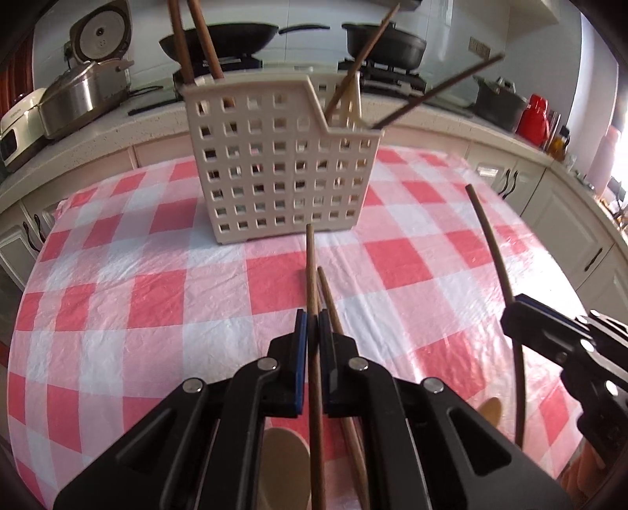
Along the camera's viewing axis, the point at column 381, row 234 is 251 mm out.
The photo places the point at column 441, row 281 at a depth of 213 mm.
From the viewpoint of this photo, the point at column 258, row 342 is 163 mm away.
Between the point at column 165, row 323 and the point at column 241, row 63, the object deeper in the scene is the point at column 241, row 63.
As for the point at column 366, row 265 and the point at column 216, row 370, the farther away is the point at column 366, row 265.
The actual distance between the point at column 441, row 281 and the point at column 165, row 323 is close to 251 mm.
